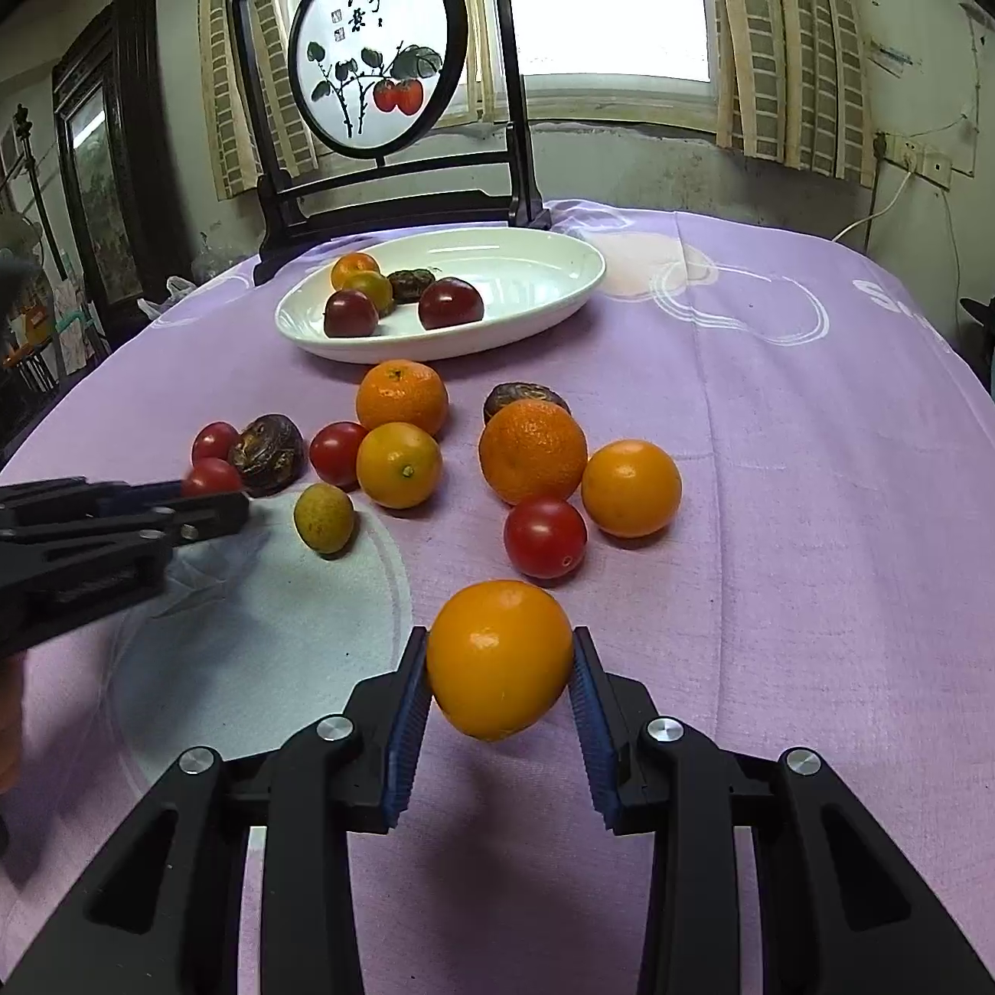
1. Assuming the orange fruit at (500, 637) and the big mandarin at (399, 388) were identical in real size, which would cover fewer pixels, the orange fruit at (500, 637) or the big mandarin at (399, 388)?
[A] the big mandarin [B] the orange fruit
A
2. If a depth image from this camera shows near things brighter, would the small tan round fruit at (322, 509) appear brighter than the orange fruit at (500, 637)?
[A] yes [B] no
B
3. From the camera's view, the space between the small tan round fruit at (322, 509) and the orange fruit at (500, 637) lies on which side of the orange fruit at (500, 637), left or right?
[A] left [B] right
A
